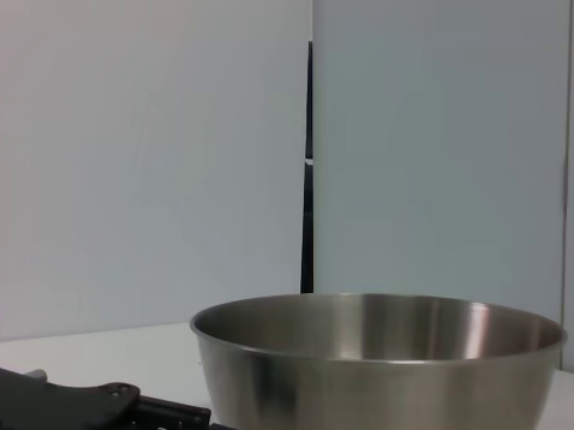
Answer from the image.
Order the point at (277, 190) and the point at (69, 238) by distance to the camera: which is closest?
The point at (69, 238).

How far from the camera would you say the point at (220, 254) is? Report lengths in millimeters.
972 mm.

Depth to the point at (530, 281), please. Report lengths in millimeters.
746 mm.

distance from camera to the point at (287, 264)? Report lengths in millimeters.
1037 mm.

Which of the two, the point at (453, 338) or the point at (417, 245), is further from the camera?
The point at (417, 245).

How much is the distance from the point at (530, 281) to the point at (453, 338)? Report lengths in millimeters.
292 mm.

